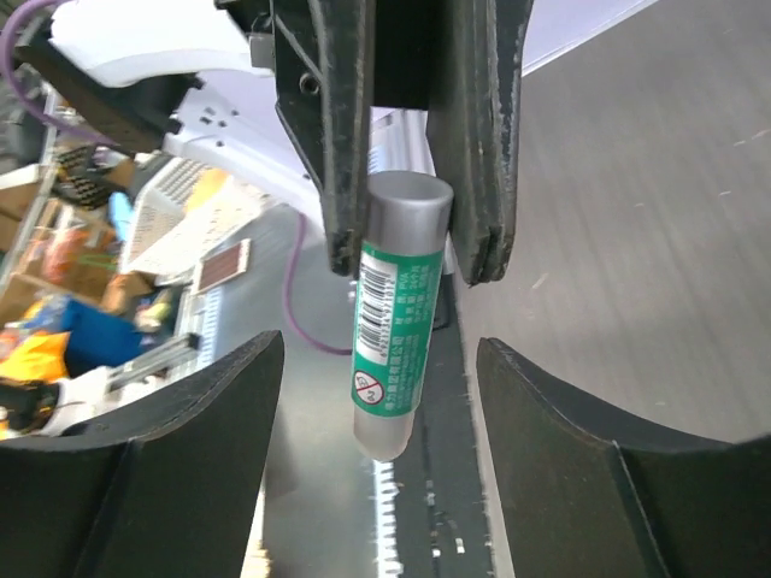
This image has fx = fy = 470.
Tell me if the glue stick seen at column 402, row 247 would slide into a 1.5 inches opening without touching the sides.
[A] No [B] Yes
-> B
